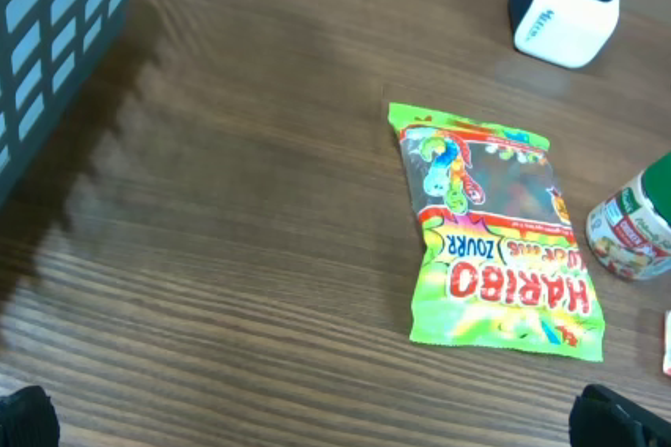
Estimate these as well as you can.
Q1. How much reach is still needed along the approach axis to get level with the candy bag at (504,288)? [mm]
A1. Something like 199 mm.

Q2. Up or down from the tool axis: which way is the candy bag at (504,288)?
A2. You'd move down.

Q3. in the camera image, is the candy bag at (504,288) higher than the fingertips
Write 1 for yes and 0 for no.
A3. 1.

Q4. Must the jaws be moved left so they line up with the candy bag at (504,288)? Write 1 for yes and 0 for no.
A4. 0

